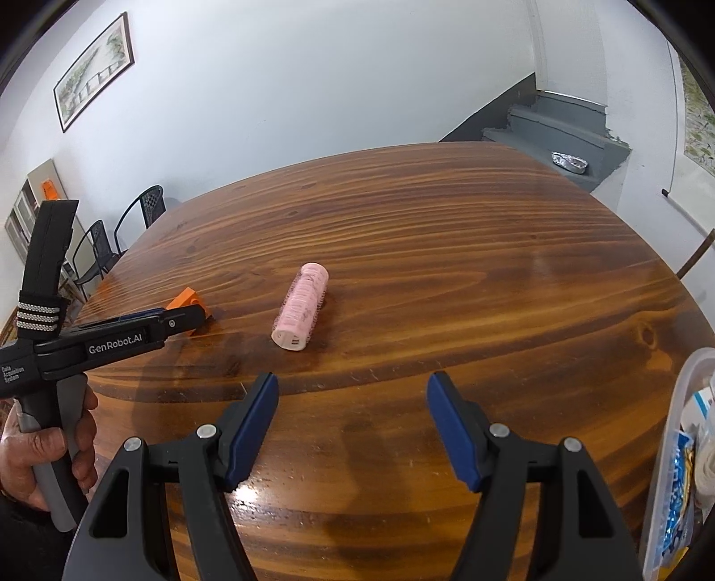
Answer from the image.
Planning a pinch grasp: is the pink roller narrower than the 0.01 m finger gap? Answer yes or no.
no
